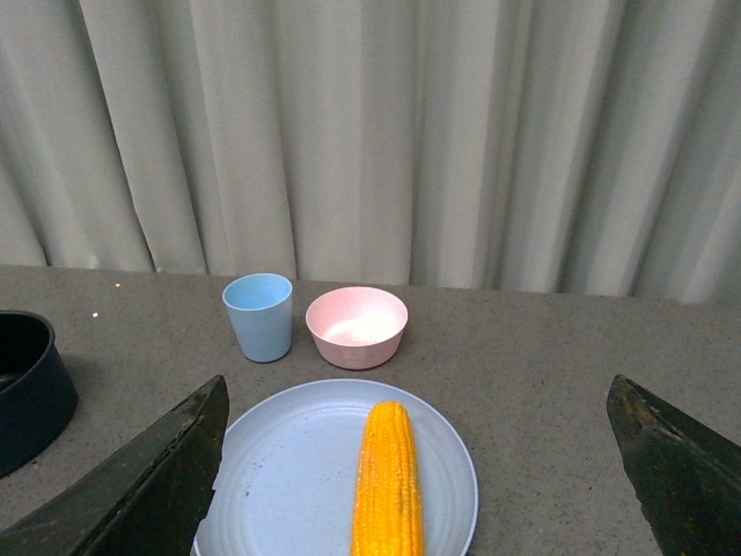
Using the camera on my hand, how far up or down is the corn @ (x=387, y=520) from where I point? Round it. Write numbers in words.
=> Down: nine inches.
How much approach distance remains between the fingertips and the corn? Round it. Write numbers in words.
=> Five inches.
